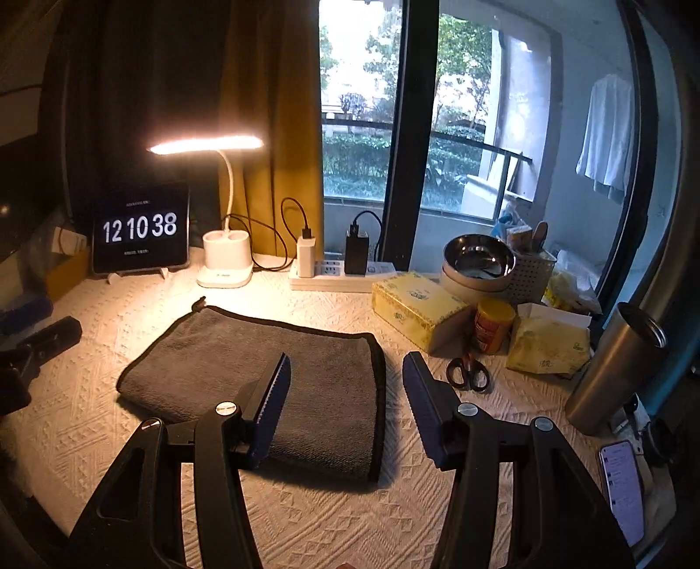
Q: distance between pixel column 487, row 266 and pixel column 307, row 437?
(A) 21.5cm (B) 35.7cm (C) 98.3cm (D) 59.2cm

(B)

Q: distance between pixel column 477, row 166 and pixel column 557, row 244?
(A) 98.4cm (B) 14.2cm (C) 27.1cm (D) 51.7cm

(A)

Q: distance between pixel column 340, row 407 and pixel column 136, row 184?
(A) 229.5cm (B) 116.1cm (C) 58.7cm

(C)

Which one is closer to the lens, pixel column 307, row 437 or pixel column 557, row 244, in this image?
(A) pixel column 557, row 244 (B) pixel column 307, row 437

(B)

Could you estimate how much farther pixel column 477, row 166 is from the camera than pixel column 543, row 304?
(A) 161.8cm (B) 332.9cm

(A)

